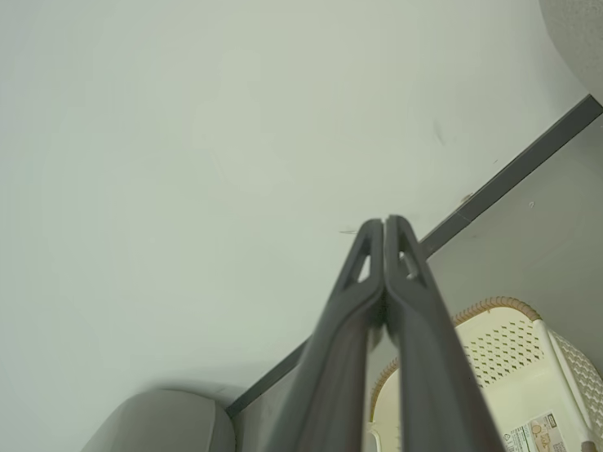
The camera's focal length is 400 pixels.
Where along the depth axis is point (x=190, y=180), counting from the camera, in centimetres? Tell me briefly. 68.1 centimetres.
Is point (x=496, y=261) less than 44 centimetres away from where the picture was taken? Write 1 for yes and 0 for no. 0
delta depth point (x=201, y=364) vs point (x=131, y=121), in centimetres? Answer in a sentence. Point (x=201, y=364) is farther by 51.0 centimetres.
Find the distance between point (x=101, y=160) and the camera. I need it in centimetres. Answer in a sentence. It's about 66.1 centimetres away.
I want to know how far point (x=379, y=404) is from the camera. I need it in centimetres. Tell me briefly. About 52.7 centimetres.
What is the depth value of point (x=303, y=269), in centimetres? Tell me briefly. Somewhere near 82.6 centimetres.
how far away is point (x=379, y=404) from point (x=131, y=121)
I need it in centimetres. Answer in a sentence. The distance is about 52.0 centimetres.
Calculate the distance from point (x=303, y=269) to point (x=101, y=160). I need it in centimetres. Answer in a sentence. My estimate is 39.6 centimetres.
